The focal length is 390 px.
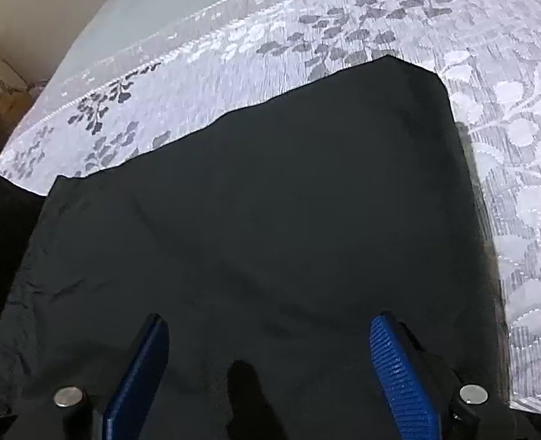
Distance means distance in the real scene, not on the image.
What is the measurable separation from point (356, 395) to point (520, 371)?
7.2 centimetres

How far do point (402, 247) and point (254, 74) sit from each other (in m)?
0.261

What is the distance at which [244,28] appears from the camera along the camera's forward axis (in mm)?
442

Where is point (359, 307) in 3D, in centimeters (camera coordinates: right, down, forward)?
(3.5, 3.4, 14.7)

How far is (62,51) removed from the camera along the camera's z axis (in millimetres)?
2082

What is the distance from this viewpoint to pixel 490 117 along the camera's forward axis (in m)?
0.195

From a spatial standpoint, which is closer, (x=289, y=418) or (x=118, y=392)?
(x=118, y=392)

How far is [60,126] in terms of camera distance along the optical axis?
0.576 m

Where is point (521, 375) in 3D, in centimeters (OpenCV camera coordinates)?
(10.4, 6.5, 12.8)

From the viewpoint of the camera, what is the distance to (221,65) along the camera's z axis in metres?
0.403

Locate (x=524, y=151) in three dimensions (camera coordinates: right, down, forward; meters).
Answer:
(0.135, -0.036, 0.173)

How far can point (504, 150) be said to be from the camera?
0.181m

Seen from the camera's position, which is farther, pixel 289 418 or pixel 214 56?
pixel 214 56

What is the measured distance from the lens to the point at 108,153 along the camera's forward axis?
1.365ft

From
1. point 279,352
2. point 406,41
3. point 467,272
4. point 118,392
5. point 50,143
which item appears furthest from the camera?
point 50,143

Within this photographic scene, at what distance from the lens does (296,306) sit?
160 mm

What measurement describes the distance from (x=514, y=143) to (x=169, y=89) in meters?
0.375

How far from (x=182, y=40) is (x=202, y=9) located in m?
0.101

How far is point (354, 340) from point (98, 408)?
0.329 feet

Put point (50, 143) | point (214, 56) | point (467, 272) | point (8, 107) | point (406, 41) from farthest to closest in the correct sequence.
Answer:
1. point (8, 107)
2. point (50, 143)
3. point (214, 56)
4. point (406, 41)
5. point (467, 272)

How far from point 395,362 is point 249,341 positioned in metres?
0.080

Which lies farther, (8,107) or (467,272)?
(8,107)

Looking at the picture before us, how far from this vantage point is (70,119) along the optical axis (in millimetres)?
566
